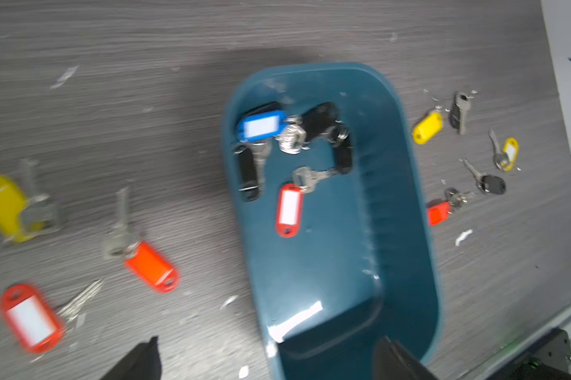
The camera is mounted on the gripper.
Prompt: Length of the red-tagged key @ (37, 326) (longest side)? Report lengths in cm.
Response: approximately 5.0 cm

